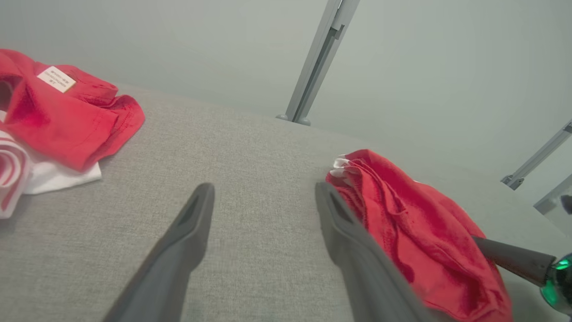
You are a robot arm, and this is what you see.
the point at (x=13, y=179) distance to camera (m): 0.145
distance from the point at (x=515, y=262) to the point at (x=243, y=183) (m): 0.265
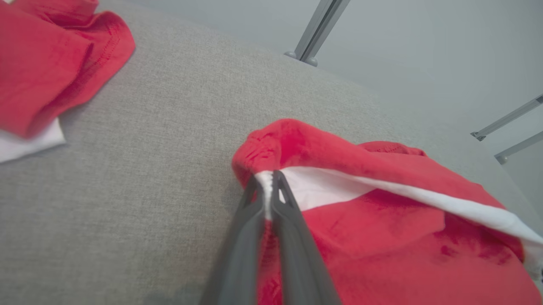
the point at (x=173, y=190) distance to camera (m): 0.124
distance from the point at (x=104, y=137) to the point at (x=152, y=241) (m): 0.072
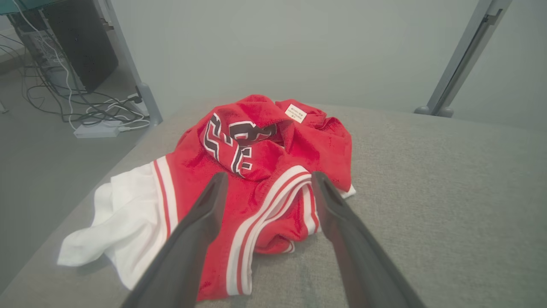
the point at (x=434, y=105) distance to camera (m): 0.625
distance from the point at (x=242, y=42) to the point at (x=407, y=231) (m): 0.613
